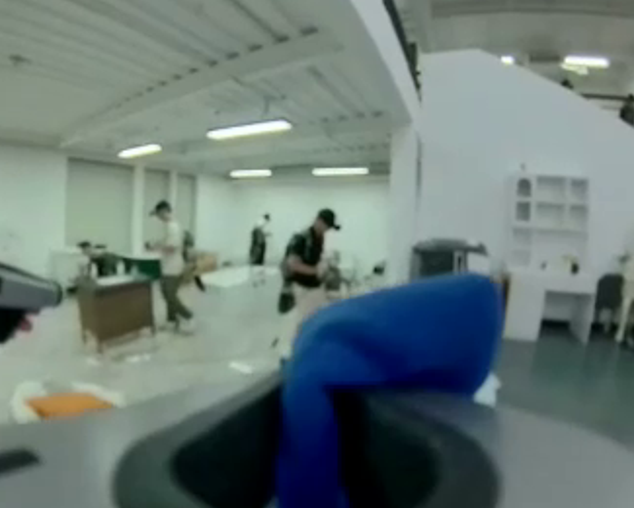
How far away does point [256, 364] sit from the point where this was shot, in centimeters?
301.0 centimeters

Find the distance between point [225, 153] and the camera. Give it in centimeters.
496.9 centimeters

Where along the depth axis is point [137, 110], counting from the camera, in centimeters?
267.4 centimeters

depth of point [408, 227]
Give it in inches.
119.9 inches

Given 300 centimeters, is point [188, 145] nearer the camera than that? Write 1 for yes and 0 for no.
0

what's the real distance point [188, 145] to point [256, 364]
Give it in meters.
4.000 meters

